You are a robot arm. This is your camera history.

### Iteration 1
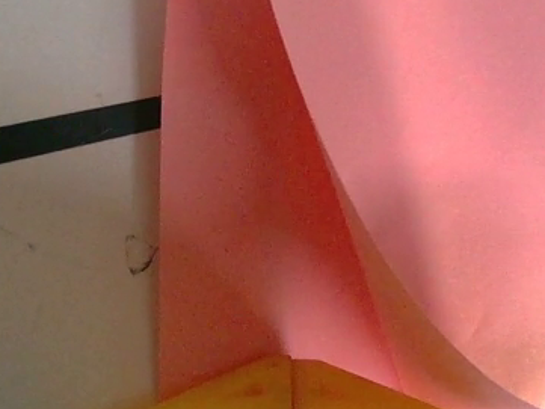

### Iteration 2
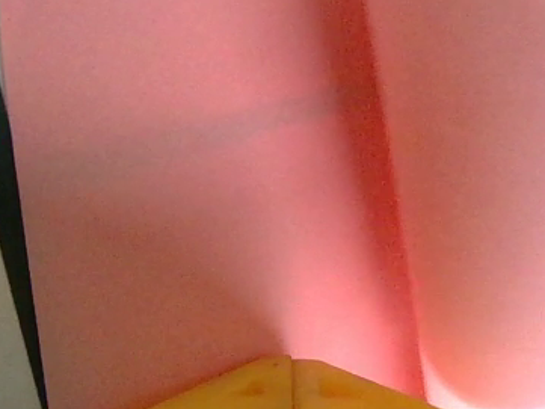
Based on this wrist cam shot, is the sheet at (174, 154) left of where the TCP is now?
Yes

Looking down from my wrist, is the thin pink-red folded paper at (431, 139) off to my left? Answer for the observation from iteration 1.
No

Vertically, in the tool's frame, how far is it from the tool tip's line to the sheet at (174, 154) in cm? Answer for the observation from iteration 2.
Moving 4 centimeters up aligns it.

